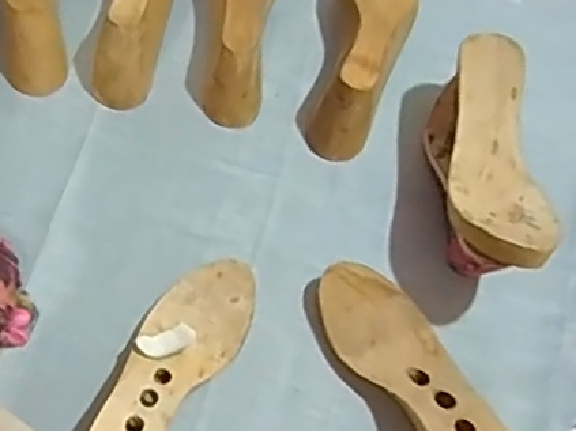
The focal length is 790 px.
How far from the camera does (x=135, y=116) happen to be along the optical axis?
0.796 meters

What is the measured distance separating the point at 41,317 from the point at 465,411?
1.235 feet

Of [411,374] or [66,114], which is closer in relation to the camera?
[411,374]

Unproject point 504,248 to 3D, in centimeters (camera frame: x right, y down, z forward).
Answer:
(17.1, 2.7, 65.2)

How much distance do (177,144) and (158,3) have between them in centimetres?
13.8

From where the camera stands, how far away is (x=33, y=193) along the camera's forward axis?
739 millimetres

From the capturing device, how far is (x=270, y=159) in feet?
2.596

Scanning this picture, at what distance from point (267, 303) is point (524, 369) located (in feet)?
0.797

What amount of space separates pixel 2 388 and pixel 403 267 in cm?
39.4

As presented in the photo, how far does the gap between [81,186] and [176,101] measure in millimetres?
137

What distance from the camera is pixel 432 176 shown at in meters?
0.809

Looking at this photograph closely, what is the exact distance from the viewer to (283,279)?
0.745m

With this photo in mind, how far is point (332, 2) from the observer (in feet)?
2.845

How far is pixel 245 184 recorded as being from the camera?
0.779 m

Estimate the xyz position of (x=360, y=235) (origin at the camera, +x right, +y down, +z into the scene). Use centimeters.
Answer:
(6.8, 2.1, 77.4)

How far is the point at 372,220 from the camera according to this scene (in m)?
0.784

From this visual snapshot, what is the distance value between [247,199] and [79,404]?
0.831 feet

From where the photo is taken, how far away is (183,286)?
0.708 meters

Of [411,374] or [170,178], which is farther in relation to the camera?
[170,178]

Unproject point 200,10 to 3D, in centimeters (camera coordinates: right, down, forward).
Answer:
(-9.5, -21.8, 85.0)
